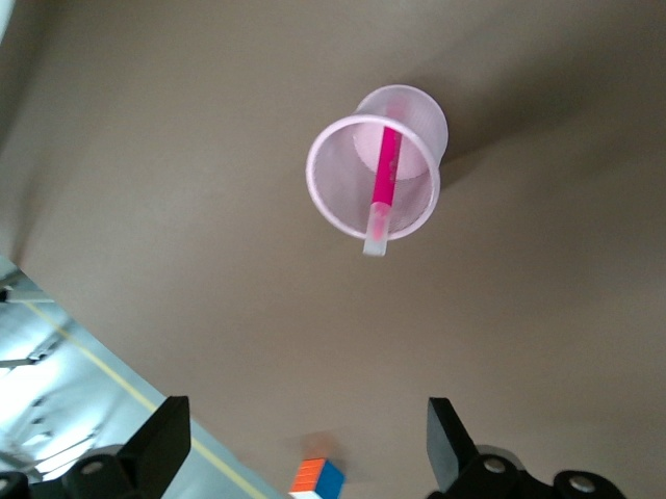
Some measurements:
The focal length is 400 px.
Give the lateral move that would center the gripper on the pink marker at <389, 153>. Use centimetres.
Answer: Just about 4.6 cm to the right.
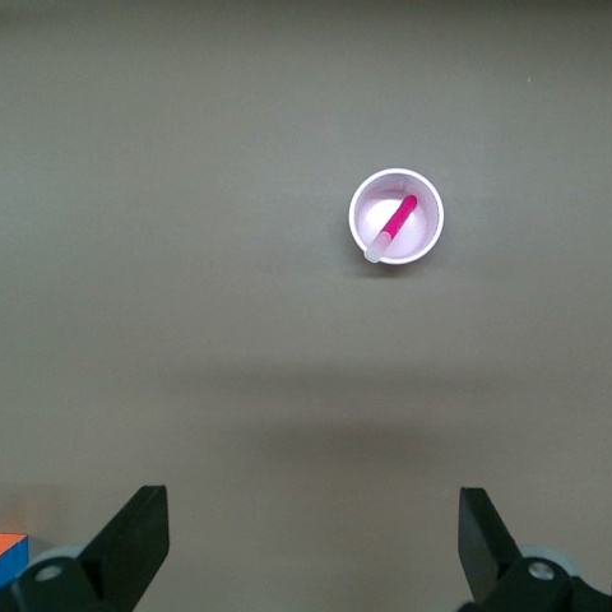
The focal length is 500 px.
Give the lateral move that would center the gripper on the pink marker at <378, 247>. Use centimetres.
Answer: Just about 4.0 cm to the right.
